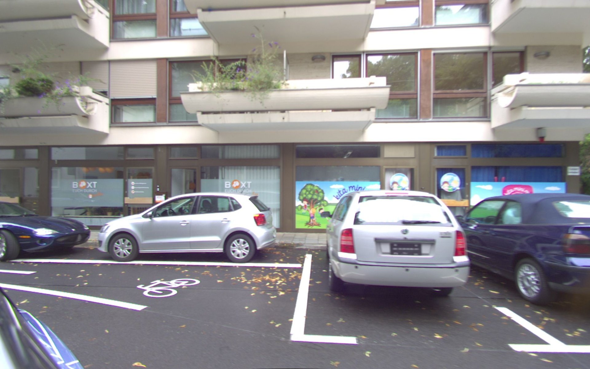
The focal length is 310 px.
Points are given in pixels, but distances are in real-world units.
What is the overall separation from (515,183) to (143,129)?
11.6m

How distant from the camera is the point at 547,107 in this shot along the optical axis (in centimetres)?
889

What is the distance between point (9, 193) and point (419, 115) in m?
14.5

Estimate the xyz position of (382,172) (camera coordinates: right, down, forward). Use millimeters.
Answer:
(2820, -316, 9381)

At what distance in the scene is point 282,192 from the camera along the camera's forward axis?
965cm

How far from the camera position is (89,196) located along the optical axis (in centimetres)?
1031

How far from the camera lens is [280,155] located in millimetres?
9822

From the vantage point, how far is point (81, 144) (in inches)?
404

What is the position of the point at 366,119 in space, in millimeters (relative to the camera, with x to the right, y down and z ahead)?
(1990, -1620, 8005)

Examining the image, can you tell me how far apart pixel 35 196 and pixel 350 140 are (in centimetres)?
1242

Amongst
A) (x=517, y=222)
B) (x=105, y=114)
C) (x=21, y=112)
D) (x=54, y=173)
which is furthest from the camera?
(x=54, y=173)

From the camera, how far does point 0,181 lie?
10.8 meters

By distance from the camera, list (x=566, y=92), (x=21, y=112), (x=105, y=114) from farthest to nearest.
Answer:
(x=105, y=114) → (x=21, y=112) → (x=566, y=92)

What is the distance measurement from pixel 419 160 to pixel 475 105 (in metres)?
2.45

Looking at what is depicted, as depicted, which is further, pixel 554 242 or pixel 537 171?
pixel 537 171

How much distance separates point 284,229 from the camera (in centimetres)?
965

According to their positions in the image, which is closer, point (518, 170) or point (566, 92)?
point (566, 92)

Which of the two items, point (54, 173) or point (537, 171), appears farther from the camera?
point (54, 173)

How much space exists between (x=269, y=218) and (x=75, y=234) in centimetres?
458

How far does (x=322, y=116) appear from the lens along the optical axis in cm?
811

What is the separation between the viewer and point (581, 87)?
7184 millimetres

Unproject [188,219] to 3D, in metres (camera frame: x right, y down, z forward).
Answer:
(-2.09, 0.72, 6.27)

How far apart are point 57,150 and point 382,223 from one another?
38.3 ft
